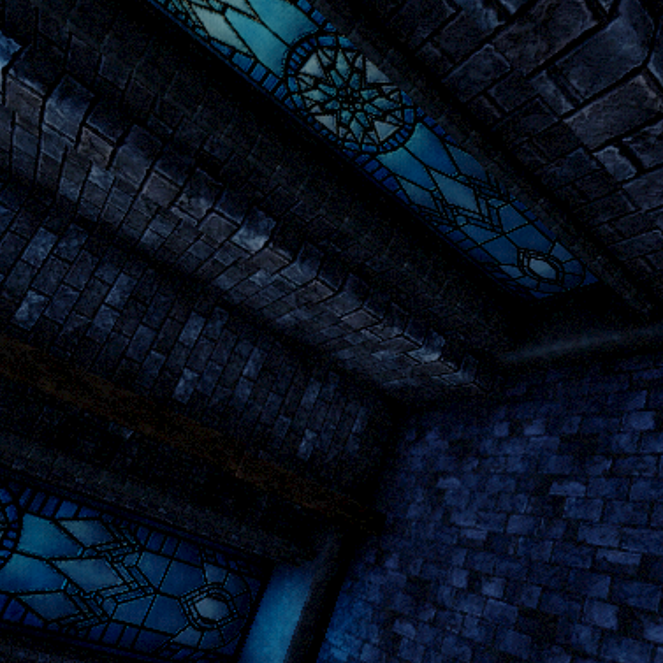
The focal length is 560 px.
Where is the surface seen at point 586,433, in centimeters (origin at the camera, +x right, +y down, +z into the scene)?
(217, 88, 451)

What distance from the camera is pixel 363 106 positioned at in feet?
12.3

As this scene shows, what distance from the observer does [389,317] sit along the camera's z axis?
517 cm

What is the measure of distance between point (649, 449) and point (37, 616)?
554 centimetres

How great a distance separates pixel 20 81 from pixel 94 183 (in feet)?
3.43

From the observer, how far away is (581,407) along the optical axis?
4.72 m

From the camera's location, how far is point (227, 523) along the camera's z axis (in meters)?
5.52

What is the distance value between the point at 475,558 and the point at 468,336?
6.79 feet

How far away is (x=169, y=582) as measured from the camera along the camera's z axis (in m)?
5.78

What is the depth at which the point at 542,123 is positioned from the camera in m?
3.03

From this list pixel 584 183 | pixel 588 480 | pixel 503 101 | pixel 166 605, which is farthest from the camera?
pixel 166 605

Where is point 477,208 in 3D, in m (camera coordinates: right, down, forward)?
(1.08, -0.86, 4.13)

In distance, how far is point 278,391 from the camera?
6368 millimetres

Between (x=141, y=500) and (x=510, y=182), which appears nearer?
(x=510, y=182)

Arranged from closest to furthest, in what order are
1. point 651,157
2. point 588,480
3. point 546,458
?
point 651,157 → point 588,480 → point 546,458

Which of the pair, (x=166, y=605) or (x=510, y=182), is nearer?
(x=510, y=182)

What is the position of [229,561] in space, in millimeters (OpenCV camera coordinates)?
(-1112, 2584, 6106)

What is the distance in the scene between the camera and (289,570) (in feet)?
20.0

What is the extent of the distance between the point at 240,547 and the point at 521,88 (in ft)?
17.0

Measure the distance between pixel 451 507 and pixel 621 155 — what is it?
3806 mm

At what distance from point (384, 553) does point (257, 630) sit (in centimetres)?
164

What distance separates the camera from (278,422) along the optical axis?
6.29 m
